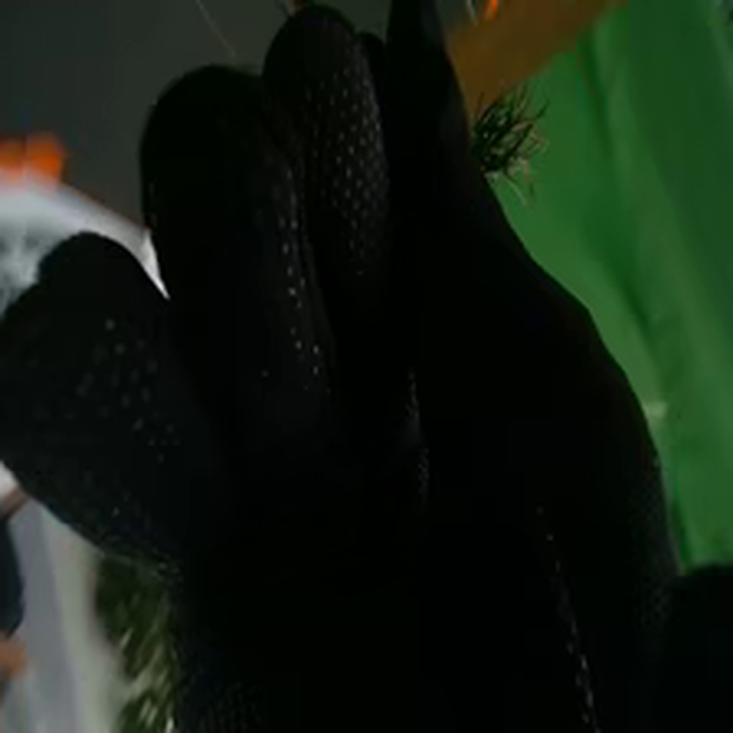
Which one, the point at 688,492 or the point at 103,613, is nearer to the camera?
the point at 688,492

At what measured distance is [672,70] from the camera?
1076 millimetres

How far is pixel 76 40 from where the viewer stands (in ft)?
0.531

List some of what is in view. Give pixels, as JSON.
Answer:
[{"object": "needle-like sprig", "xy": [508, 139]}]

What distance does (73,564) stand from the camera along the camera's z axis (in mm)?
2684

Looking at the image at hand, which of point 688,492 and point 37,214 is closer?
point 37,214

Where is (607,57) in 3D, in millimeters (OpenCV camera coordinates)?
(724, -528, 1119)

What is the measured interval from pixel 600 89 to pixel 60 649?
3.521m

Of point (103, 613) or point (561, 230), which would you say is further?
point (103, 613)

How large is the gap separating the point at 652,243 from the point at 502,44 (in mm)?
1050

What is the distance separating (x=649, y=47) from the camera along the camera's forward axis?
1.091m

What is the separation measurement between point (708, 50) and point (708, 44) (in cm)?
1.1

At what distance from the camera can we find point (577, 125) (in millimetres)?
1145

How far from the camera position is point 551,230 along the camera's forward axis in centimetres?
117.0

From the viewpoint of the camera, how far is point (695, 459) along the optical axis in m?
1.060

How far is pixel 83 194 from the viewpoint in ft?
0.687

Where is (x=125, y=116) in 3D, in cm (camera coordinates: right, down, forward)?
(-12.9, -7.4, 19.4)

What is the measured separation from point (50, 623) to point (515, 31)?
3386mm
